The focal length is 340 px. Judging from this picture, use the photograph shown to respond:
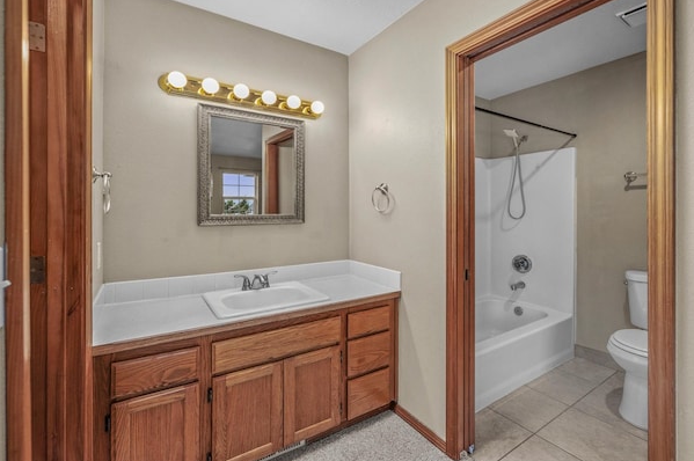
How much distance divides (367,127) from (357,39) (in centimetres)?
61

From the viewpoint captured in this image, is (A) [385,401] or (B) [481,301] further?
(B) [481,301]

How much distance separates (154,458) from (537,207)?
10.9 feet

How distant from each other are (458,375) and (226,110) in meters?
2.06

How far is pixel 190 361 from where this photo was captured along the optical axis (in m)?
1.51

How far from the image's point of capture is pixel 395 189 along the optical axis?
7.04ft

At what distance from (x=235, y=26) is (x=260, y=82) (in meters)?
0.36

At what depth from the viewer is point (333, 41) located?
2.34m

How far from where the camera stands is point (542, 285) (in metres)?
3.08

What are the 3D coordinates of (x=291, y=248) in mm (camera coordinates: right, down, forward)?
(-393, 126, 2399)

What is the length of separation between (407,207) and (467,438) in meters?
1.31

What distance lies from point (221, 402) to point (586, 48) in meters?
3.22

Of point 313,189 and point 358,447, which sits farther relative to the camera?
point 313,189

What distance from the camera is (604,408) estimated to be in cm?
217

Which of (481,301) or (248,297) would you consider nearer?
(248,297)

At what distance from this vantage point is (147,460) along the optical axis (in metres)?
1.44

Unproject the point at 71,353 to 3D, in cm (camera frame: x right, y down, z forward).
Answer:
(-83, 37, 104)

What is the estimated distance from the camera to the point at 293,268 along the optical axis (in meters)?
2.38

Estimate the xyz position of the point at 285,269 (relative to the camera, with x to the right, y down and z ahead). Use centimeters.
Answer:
(-42, 27, 235)

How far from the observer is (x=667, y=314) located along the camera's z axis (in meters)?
1.03

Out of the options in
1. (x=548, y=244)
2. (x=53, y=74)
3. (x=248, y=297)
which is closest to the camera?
(x=53, y=74)

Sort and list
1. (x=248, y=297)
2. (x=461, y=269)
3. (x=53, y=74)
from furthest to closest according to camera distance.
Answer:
1. (x=248, y=297)
2. (x=461, y=269)
3. (x=53, y=74)

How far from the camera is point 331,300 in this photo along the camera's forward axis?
1881 mm
